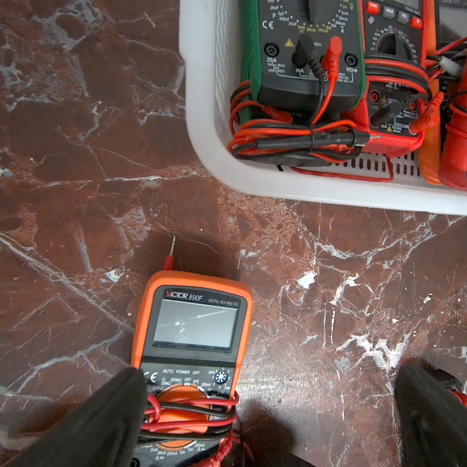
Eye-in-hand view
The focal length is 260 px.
What left-right shift would put the TCP in line with the orange meter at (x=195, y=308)? (in cm) Answer in JSON. Count right as positive.
Answer: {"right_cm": -5.5}
how much further forward from the jaw tips to the orange meter
(in cm) Answer in JSON.
Answer: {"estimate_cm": 8.5}
